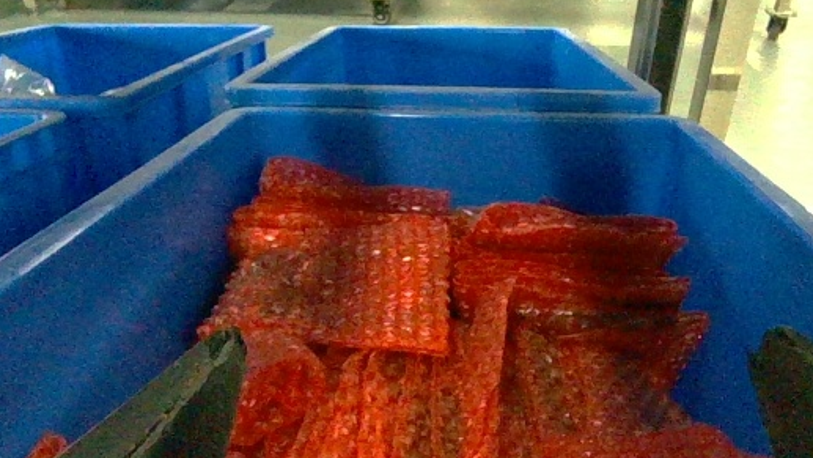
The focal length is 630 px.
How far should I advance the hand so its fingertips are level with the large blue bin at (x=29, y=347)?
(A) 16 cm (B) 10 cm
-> B
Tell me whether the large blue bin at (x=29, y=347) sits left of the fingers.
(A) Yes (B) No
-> A
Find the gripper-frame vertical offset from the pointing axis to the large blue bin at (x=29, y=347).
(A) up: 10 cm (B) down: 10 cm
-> B
